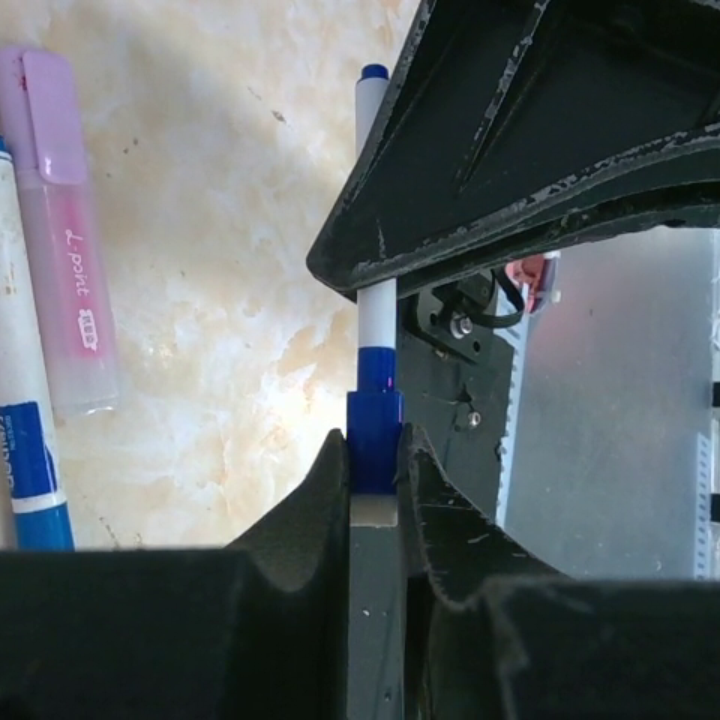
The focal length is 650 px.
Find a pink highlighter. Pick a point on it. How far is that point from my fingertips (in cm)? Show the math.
Where the fingertips would meet: at (379, 444), depth: about 14.9 cm
Pink highlighter: at (39, 113), depth: about 19.9 cm
Forward = object depth - fingertip depth = 19.9 - 14.9 = 5.0 cm
Right of the fingertips: about -10.5 cm
Down from the fingertips: about -9.6 cm
Total distance = sqrt(forward^2 + right^2 + down^2) = sqrt(5.0^2 + (-10.5)^2 + (-9.6)^2) = 15.1 cm
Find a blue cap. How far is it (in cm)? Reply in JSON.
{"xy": [44, 533], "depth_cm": 19.2}
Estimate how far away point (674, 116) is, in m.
0.125
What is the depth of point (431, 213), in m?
0.141
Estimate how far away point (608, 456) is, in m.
0.507
